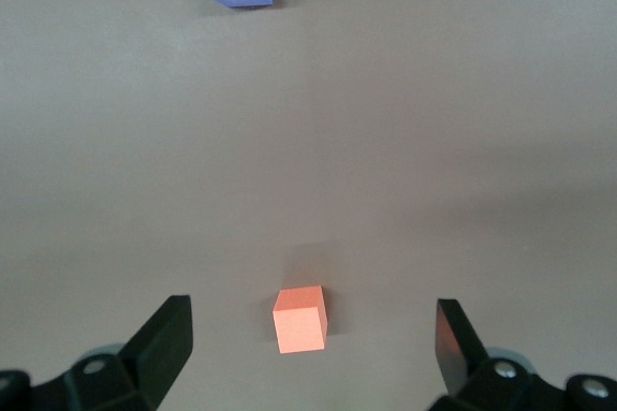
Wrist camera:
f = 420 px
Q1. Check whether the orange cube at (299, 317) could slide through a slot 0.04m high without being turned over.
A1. No

